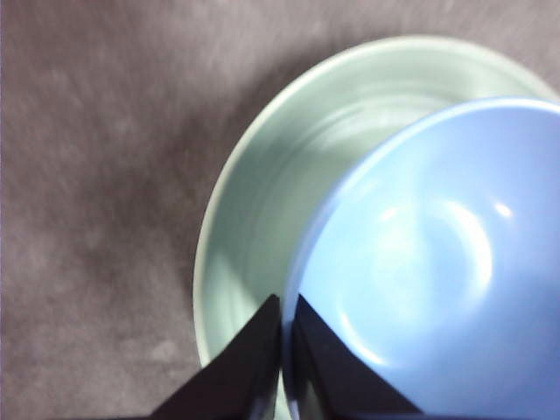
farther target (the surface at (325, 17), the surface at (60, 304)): The surface at (325, 17).
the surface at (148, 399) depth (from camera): 155 mm.
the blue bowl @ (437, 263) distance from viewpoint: 163 mm.
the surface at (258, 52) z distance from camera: 170 mm.
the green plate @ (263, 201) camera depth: 160 mm.
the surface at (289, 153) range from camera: 165 mm.
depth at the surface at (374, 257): 158 mm.
